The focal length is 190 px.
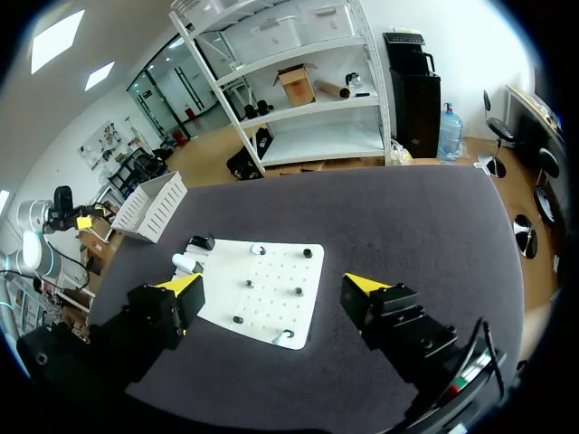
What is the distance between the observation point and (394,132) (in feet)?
4.599

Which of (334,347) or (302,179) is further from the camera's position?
(302,179)

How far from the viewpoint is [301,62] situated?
3.947 feet

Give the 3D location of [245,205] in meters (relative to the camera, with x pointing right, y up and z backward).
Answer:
(-0.074, 0.012, -0.428)

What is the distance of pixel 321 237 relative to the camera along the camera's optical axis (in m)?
0.303

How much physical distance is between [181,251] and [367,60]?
66.51 inches

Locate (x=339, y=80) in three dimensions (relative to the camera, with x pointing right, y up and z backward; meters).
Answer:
(0.502, 1.066, -1.244)

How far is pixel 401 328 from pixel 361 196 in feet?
0.993

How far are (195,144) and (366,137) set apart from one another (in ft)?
10.759

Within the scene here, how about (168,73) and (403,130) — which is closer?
(403,130)

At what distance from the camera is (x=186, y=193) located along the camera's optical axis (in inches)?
23.13

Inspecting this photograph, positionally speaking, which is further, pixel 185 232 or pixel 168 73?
pixel 168 73

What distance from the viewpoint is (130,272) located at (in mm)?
434

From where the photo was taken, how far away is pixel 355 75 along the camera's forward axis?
3.499 feet

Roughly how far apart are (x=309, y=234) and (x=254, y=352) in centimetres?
20.8

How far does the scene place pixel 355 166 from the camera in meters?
1.464

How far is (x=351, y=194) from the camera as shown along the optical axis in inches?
13.23
